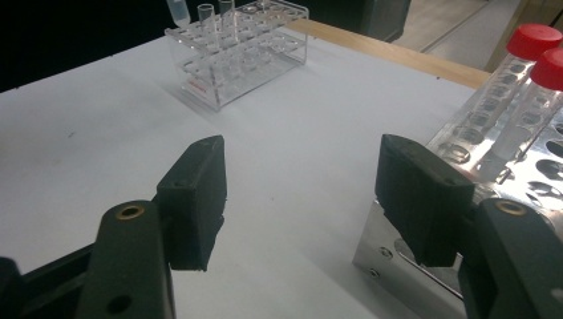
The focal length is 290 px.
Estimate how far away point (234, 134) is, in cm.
30.4
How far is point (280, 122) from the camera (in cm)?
31.5
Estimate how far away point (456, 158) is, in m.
0.17
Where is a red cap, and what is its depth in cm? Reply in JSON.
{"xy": [537, 37], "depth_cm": 14.6}
